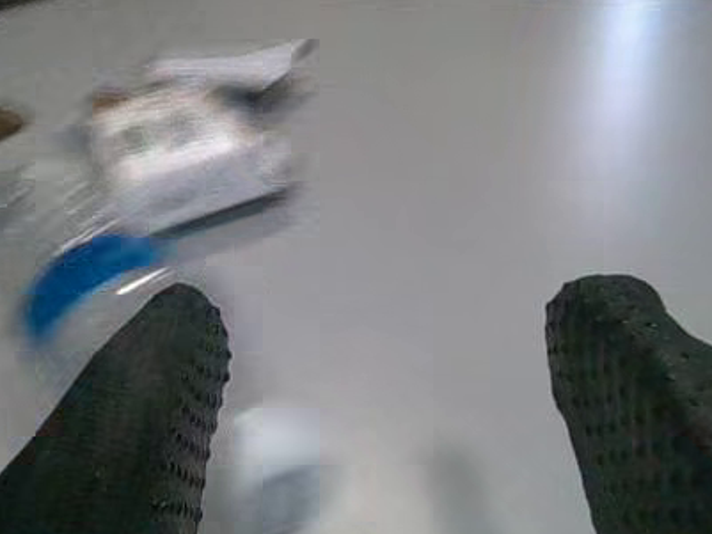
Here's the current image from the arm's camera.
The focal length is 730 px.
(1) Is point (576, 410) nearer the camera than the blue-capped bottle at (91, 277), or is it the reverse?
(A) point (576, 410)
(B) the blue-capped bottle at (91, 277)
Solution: A
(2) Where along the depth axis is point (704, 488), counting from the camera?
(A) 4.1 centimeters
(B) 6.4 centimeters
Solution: B
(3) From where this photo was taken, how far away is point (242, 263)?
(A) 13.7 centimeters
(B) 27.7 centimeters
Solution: B
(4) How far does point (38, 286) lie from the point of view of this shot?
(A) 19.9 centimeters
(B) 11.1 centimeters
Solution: A
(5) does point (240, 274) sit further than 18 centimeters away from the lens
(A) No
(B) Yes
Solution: B
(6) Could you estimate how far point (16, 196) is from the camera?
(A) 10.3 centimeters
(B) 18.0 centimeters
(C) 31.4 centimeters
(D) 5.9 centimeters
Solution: C
